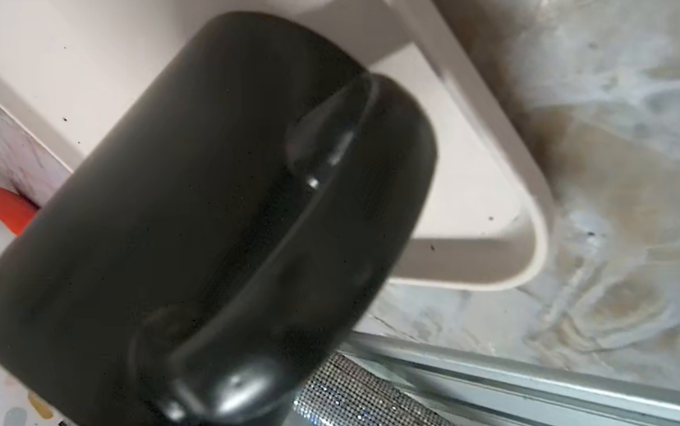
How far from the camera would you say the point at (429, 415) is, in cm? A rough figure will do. 30 cm.
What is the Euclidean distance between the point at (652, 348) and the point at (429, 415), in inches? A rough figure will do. 6 in.
